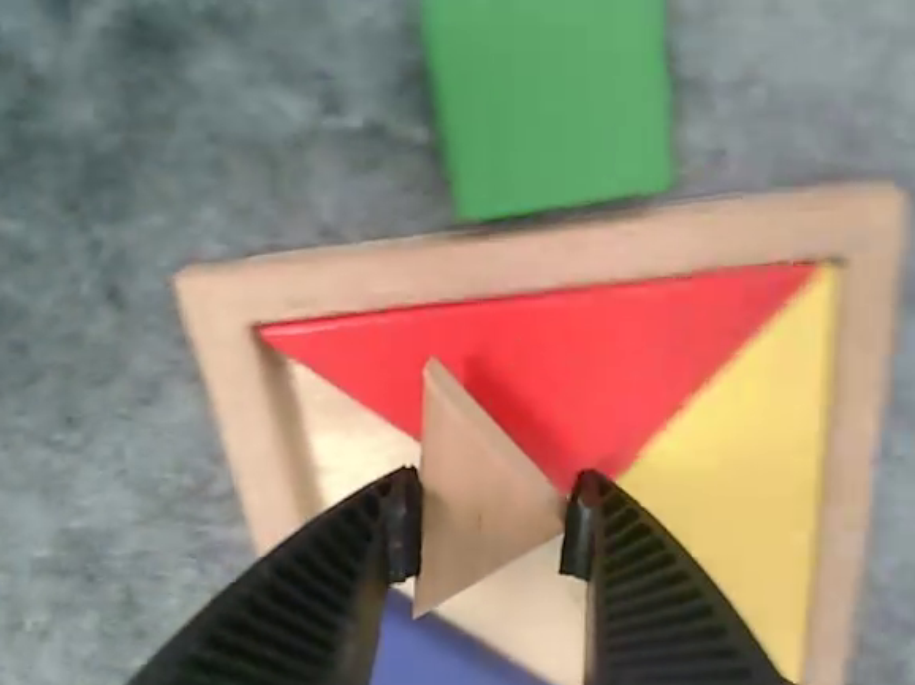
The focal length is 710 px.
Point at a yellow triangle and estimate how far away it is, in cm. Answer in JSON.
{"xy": [728, 475], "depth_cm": 14.0}
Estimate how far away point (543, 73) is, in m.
0.109
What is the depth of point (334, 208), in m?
0.125
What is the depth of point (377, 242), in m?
0.125
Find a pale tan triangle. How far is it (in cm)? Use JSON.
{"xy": [518, 505], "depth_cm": 11.7}
